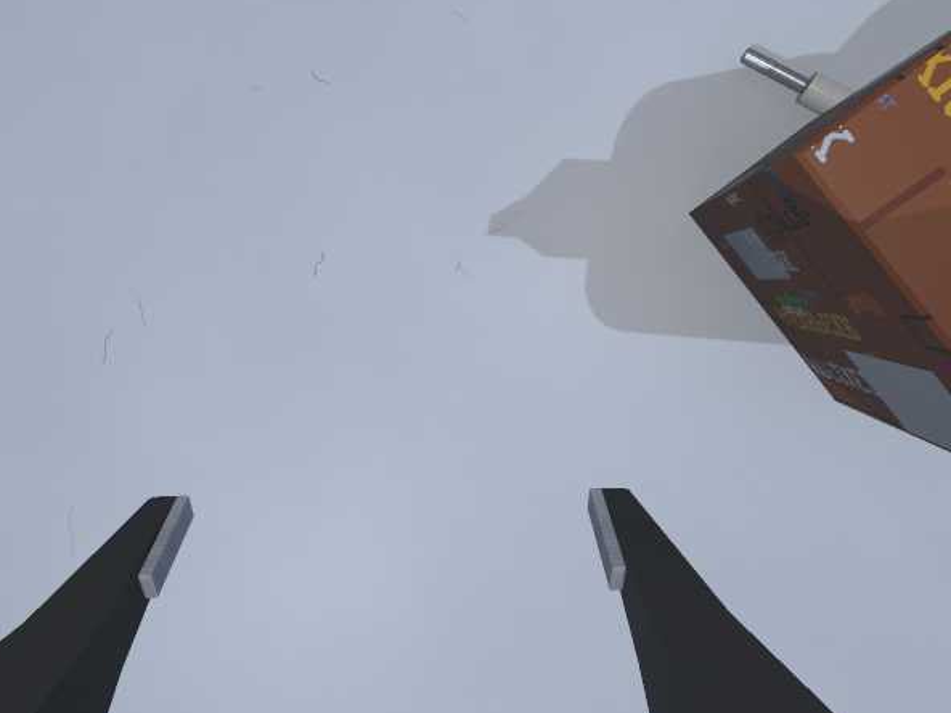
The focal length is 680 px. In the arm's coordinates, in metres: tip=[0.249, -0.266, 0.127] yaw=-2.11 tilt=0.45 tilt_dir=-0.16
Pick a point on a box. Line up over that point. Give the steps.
Box: at (858, 244)
Spot straight below the gripper: (470, 401)
Error right in the picture ~ 0.072 m
Error up in the picture ~ 0.040 m
Picture right, in the arm's axes = (cos(yaw), sin(yaw)) = (cos(-2.11), sin(-2.11)) = (-0.513, -0.858)
Picture up, in the arm's axes = (-sin(yaw), cos(yaw)) = (0.858, -0.513)
Move = error right * picture right + error up * picture up = 0.072 * (-0.513, -0.858) + 0.040 * (0.858, -0.513) = (-0.003, -0.082) m
Target = tip + move = (0.249, -0.266) + (-0.003, -0.082) = (0.246, -0.348) m
Length of the move = sqrt((-0.003)**2 + (-0.082)**2) = 0.082 m
Lined up already (within 0.02 m)? 0.082 >= 0.02, so no
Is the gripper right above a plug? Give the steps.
Plug: at (807, 89)
Spot straight below the gripper: (470, 401)
Error right in the picture ~ 0.089 m
Error up in the picture ~ 0.083 m
Picture right, in the arm's axes = (cos(yaw), sin(yaw)) = (cos(-2.11), sin(-2.11)) = (-0.513, -0.858)
Picture up, in the arm's axes = (-sin(yaw), cos(yaw)) = (0.858, -0.513)
Move = error right * picture right + error up * picture up = 0.089 * (-0.513, -0.858) + 0.083 * (0.858, -0.513) = (0.026, -0.119) m
Target = tip + move = (0.249, -0.266) + (0.026, -0.119) = (0.275, -0.385) m
Length of the move = sqrt(0.026**2 + (-0.119)**2) = 0.122 m
Lined up (within 0.02 m)? 0.122 >= 0.02, so no
